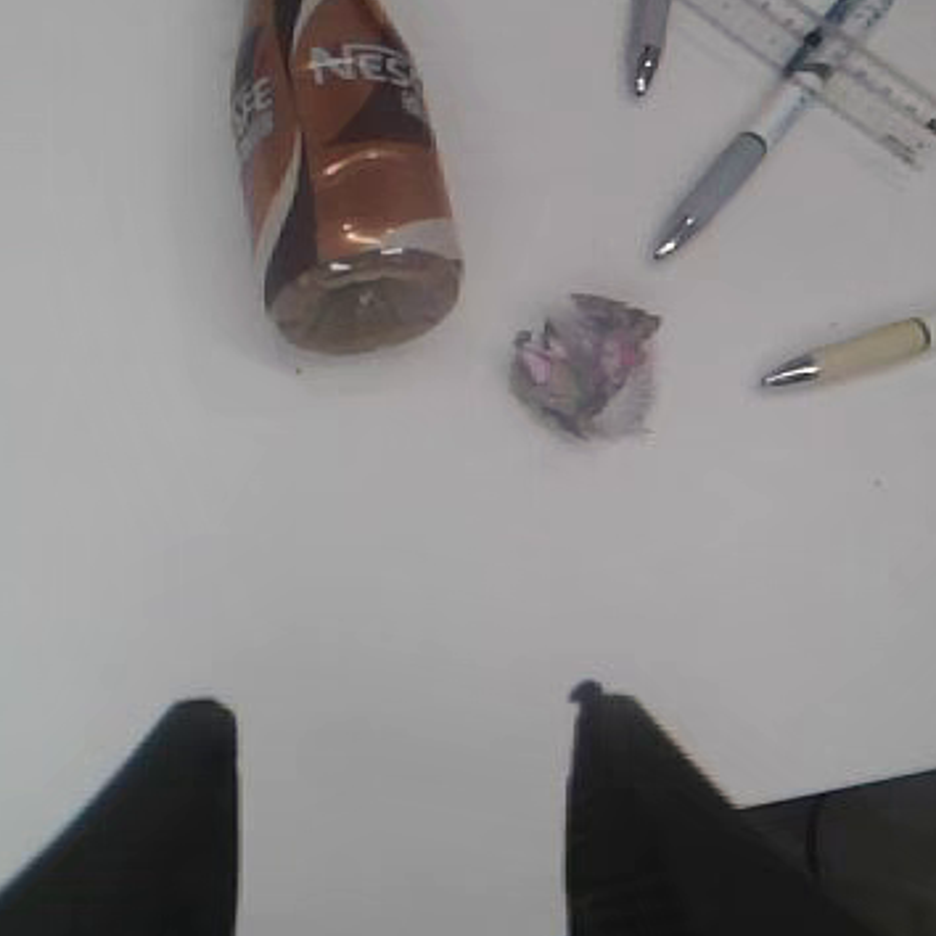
how far is the paper ball at (590, 363) from the coffee at (334, 152) in real life
a) 3.8 inches b) 7.2 inches c) 2.0 inches d) 13.5 inches
=> a
Tell me if the paper ball at (590, 363) is wider than 0.7 inches.
a) Yes b) No
=> a
